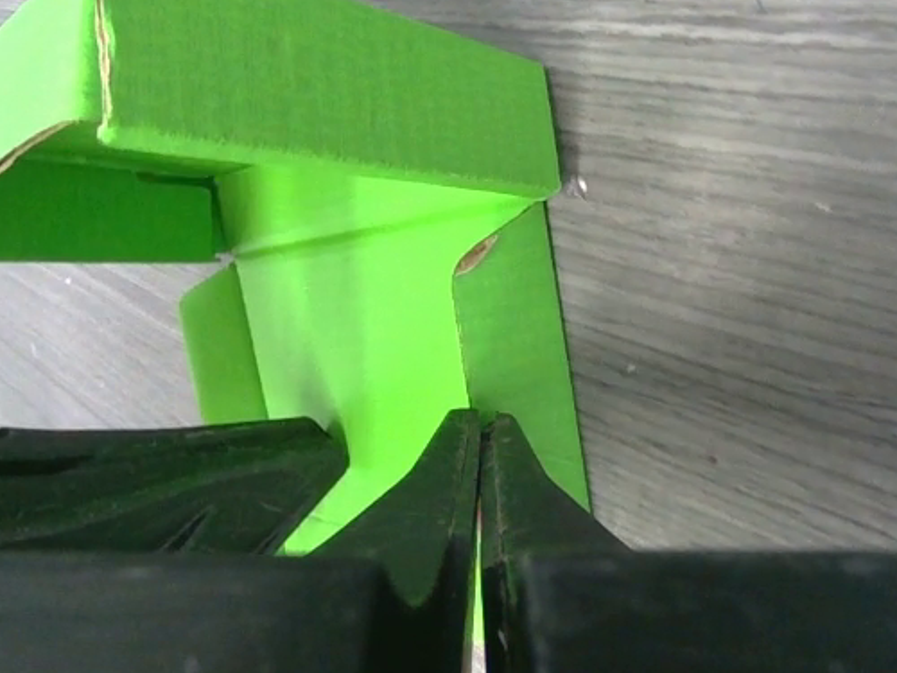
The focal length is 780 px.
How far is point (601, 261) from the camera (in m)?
0.146
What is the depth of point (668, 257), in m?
0.137
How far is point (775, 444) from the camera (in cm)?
13.0
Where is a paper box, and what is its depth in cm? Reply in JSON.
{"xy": [198, 113], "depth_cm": 9.7}
